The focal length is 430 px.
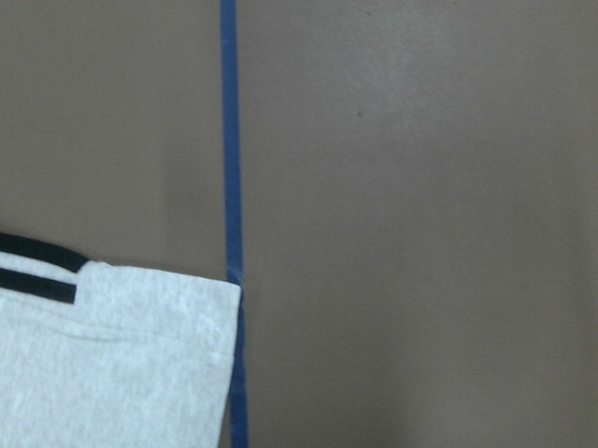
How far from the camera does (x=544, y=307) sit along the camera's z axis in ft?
0.739

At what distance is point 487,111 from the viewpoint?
238 mm

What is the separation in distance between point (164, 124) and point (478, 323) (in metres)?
0.214

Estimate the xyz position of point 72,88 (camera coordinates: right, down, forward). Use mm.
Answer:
(-146, -86, 276)

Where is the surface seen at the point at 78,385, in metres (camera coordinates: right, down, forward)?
(-0.133, 0.097, 0.257)

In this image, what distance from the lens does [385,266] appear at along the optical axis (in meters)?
0.239

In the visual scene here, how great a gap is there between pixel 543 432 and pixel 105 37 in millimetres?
341

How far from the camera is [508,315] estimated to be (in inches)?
8.95

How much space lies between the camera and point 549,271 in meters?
0.226

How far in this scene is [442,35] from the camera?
0.805 ft

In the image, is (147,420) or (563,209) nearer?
(563,209)

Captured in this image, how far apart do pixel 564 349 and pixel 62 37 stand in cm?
35.1

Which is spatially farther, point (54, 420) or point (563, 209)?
point (54, 420)

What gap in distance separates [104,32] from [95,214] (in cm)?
11.7

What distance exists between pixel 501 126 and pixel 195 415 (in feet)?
0.771

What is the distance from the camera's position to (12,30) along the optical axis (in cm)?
28.6

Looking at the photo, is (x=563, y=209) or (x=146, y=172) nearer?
(x=563, y=209)

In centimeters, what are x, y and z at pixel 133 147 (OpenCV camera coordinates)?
(-10.3, -4.7, 26.7)

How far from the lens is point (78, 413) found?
0.839 feet

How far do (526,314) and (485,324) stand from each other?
0.022 metres

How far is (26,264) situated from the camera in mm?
269
